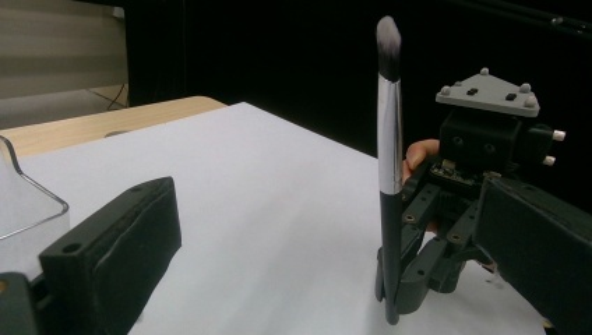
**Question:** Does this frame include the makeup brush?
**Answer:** yes

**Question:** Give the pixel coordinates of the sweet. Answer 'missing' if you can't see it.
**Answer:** missing

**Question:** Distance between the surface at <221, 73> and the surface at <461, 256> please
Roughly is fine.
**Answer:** That's roughly 1345 millimetres.

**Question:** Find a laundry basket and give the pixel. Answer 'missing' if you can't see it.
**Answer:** missing

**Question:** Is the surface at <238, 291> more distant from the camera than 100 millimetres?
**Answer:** yes

